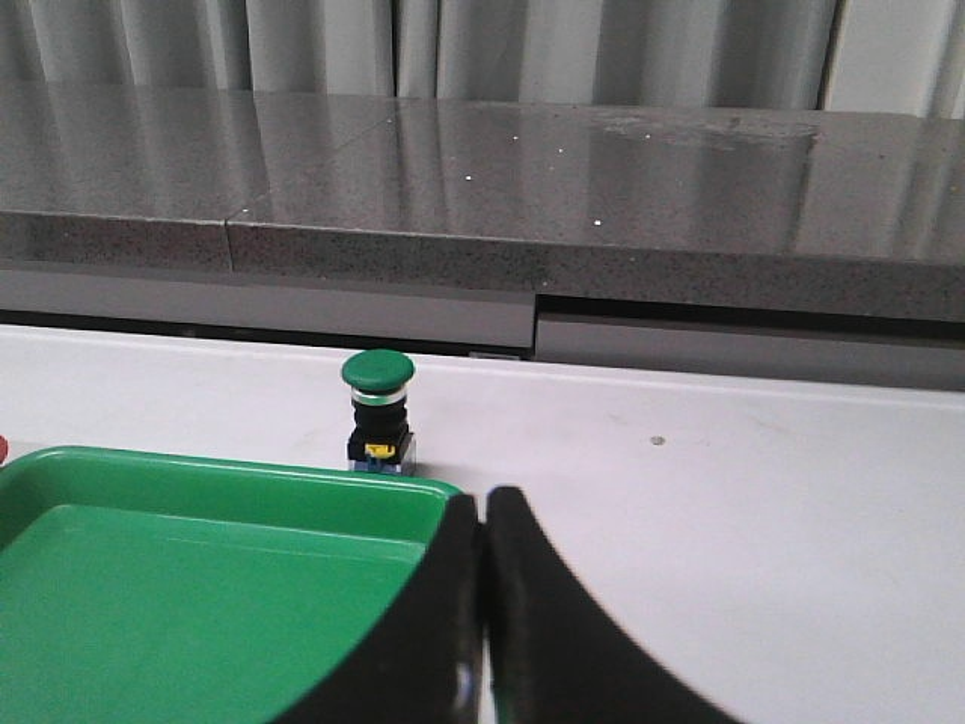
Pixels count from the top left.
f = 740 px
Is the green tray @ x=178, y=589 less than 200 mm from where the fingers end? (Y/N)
N
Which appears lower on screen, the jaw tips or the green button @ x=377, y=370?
the jaw tips
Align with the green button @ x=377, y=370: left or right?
left
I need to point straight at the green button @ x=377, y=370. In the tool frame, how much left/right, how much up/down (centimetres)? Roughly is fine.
left by 6 cm, then down by 8 cm
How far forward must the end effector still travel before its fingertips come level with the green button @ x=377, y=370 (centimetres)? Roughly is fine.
26 cm
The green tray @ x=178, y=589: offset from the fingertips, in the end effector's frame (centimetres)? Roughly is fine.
left by 14 cm, then down by 16 cm, then forward by 19 cm
